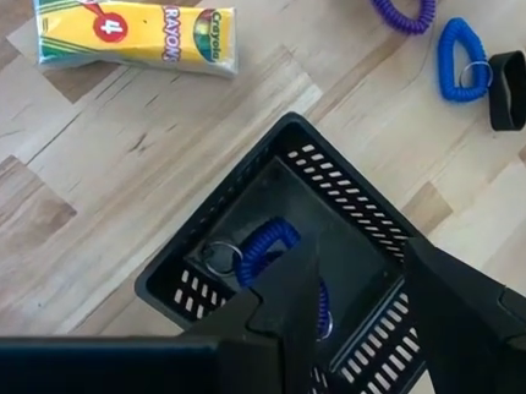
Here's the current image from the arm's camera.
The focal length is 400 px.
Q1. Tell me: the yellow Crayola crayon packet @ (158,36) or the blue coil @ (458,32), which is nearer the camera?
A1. The yellow Crayola crayon packet

